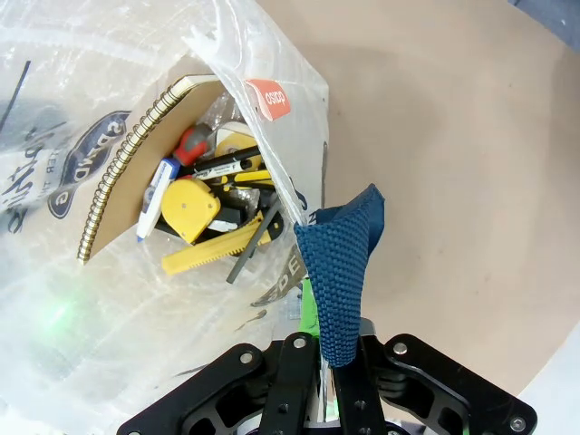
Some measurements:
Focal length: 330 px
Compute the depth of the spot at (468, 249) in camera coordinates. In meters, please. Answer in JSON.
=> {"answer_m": 0.341}
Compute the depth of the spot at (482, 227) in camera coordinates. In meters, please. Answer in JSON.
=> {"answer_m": 0.333}
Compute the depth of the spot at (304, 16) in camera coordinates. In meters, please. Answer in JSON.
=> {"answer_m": 0.298}
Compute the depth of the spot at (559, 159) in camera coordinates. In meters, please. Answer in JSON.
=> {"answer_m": 0.298}
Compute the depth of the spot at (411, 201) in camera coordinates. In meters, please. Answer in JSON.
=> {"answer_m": 0.337}
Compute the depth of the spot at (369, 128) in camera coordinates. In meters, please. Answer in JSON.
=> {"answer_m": 0.324}
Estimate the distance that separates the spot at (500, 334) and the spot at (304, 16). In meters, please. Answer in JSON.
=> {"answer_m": 0.451}
